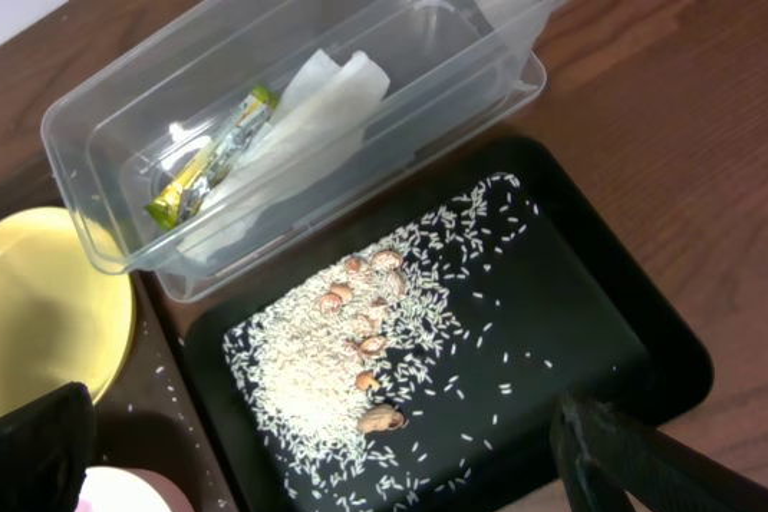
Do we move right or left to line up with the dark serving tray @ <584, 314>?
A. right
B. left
A. right
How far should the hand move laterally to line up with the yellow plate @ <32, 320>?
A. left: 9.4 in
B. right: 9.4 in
A. left: 9.4 in
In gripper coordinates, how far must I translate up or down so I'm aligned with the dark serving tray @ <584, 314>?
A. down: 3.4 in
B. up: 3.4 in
A. down: 3.4 in
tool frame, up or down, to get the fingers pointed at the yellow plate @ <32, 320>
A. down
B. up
A. down
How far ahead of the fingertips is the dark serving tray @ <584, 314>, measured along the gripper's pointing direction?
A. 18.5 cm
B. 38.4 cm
A. 18.5 cm
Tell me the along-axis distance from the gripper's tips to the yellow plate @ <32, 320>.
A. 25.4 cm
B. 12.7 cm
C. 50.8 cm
A. 25.4 cm
